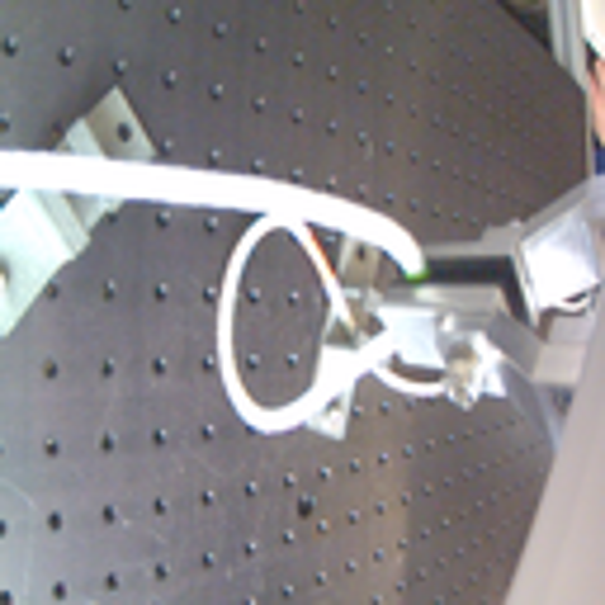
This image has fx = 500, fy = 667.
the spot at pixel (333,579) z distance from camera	29.6 cm.
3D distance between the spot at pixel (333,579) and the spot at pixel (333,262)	14.7 cm.
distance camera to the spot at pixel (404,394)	33.2 cm.
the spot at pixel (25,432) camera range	18.6 cm.
